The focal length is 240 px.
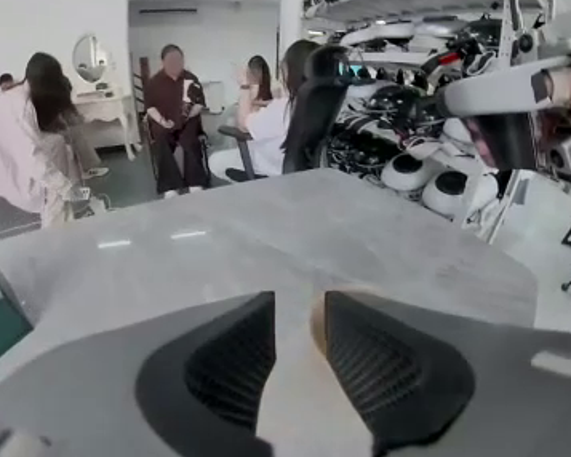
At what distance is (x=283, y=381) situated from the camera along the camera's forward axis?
25.7 cm

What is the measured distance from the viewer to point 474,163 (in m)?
0.81

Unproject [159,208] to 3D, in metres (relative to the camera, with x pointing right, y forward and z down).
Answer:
(-0.291, 0.527, -0.037)

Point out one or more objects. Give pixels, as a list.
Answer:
- bowl (314, 321)

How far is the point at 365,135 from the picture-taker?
66.71 inches

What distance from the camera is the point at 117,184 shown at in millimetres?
2154

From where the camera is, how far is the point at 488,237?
126.5 cm

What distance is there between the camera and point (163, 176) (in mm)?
1920

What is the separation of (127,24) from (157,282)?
11.402 feet

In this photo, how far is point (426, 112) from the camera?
3.463 feet

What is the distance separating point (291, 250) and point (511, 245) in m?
2.58

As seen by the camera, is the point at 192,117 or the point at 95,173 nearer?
the point at 192,117

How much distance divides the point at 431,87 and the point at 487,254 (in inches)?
66.44

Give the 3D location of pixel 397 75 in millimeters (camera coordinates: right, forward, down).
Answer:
(973, 1669, -1282)

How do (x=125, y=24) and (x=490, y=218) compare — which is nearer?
(x=490, y=218)

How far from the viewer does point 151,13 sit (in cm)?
316.1

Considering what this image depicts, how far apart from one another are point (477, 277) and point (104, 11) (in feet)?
12.90

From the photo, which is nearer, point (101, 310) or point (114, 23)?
point (101, 310)
